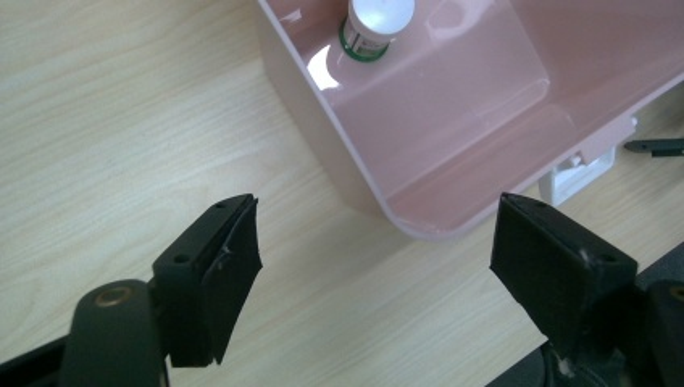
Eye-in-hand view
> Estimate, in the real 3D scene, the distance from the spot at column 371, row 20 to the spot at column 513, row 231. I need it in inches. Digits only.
6.7
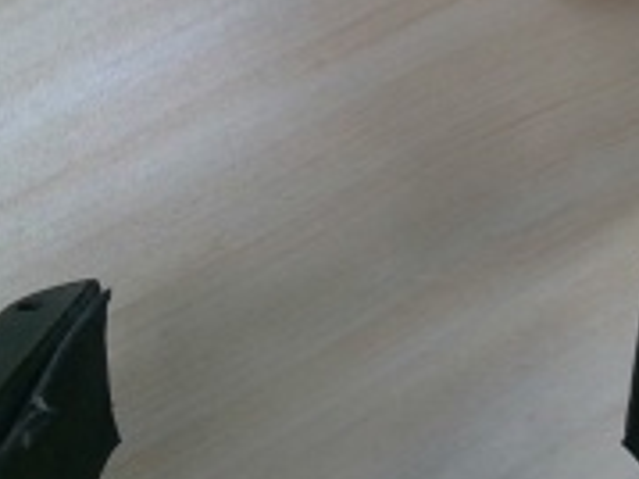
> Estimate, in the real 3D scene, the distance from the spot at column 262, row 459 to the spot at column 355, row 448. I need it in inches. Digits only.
0.7
